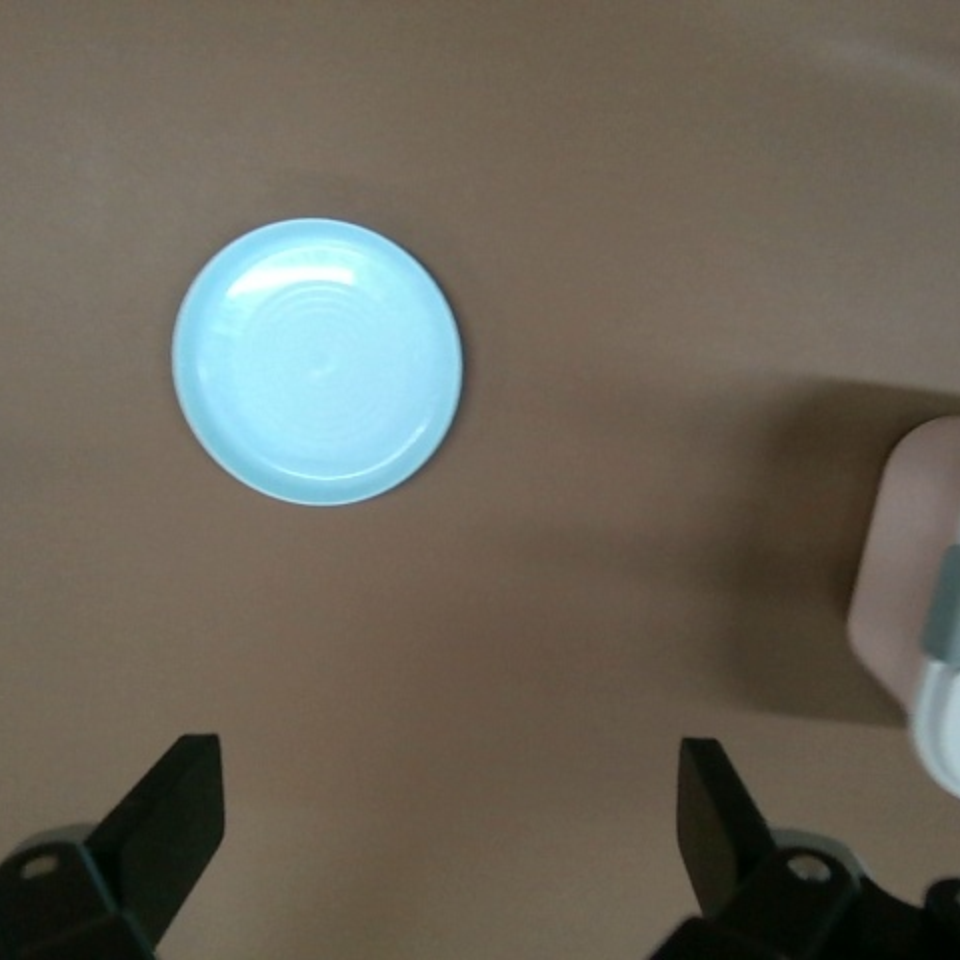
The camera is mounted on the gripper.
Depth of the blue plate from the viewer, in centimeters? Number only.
51.5

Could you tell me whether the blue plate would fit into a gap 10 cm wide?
no

